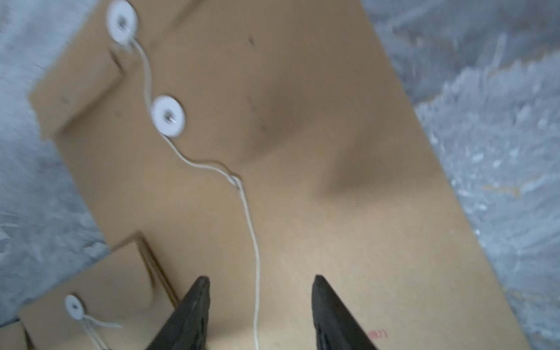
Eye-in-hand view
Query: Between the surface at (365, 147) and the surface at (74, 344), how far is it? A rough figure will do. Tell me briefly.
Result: 34 centimeters or so.
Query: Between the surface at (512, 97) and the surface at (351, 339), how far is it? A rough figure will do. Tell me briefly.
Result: 12 centimeters or so.
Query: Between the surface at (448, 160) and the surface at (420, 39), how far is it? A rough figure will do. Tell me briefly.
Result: 5 centimeters or so.
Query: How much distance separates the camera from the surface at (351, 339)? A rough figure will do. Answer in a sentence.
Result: The depth is 7 centimeters.
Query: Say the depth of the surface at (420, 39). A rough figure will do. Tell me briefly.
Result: About 10 centimeters.
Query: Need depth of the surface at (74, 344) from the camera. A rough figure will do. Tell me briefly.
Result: Roughly 23 centimeters from the viewpoint.
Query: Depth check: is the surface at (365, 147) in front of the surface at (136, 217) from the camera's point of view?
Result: Yes
